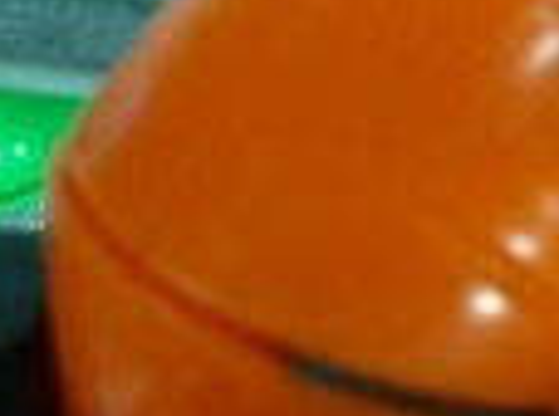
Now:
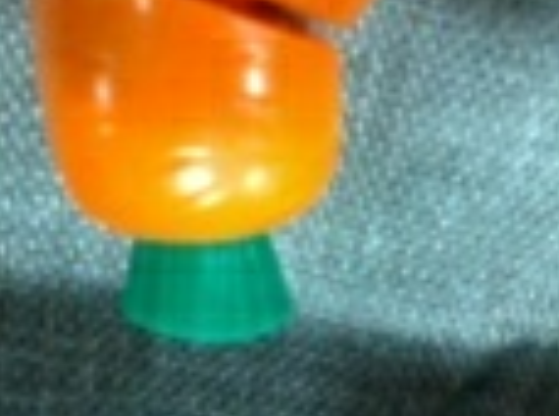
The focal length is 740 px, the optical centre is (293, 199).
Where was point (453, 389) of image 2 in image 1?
out of view
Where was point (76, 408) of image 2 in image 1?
out of view
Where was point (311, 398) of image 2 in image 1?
out of view
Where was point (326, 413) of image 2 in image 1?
out of view
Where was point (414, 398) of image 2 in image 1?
out of view
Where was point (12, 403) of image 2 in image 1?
out of view
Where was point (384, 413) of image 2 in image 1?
out of view
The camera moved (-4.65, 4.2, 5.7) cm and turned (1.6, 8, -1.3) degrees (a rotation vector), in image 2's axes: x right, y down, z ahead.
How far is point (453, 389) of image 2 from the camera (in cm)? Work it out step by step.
Same point in image 1: out of view, so can't triangulate
Estimated depth ≈ 11.9 cm
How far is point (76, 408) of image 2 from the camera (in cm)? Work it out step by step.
Same point in image 1: out of view, so can't triangulate
Estimated depth ≈ 11.5 cm
